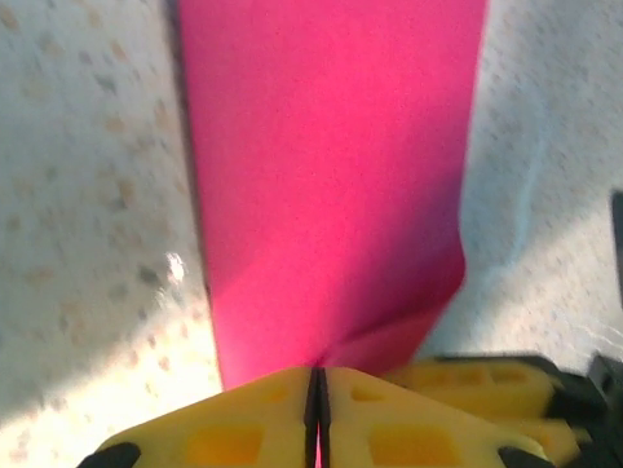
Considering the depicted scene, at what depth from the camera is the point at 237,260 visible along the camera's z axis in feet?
0.355

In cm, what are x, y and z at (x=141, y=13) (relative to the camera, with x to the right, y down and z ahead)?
(-2.7, -3.5, 7.7)

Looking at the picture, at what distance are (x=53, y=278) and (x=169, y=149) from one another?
0.095 ft

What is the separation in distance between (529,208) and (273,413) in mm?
169

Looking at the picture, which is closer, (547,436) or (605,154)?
(547,436)

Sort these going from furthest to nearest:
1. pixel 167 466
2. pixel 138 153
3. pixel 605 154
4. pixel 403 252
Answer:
pixel 605 154
pixel 403 252
pixel 138 153
pixel 167 466

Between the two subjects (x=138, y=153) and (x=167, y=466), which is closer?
(x=167, y=466)

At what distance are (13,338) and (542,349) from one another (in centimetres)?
28.1

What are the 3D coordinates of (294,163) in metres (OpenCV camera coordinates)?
(-0.004, -0.015, 0.108)

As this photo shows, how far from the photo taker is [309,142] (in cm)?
10.9

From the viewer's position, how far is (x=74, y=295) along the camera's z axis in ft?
0.285

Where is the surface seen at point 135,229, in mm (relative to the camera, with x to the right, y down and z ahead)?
(-32, -1, 90)

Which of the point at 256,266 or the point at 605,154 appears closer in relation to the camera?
the point at 256,266

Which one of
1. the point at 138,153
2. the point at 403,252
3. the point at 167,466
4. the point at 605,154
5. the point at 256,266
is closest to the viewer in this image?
the point at 167,466

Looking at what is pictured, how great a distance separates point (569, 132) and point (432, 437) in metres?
0.180

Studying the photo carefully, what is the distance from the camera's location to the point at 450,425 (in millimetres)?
70

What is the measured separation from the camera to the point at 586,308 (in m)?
0.329

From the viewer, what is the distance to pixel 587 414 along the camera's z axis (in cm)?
14.8

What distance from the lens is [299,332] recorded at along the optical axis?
13.2 cm

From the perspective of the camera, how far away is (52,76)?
0.072 m

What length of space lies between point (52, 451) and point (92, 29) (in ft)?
0.250

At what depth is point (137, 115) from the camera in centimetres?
8.3
